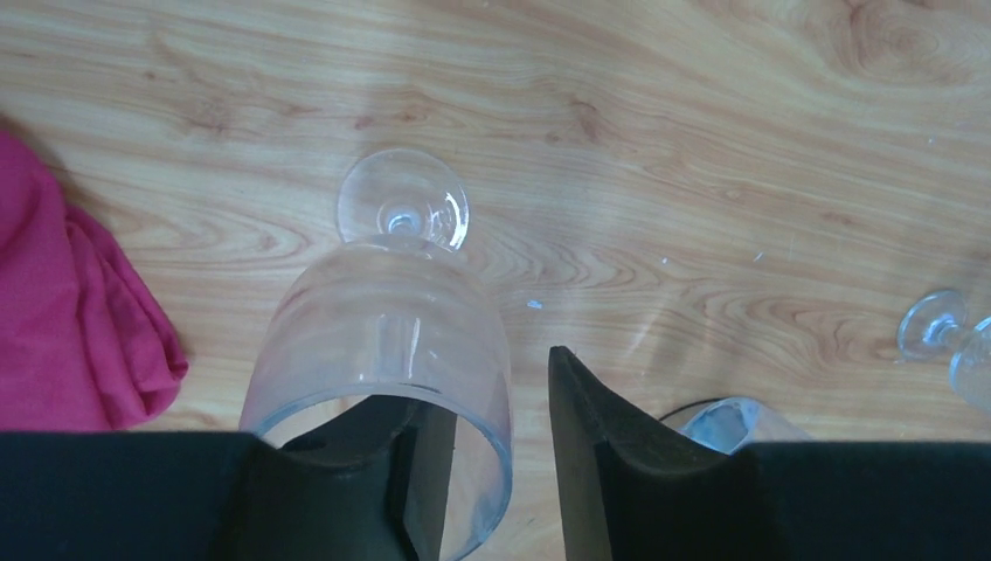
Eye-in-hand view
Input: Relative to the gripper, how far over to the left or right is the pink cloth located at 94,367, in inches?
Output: left 7.6 inches
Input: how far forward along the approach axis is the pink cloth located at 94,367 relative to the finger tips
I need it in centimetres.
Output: ~3.5 centimetres
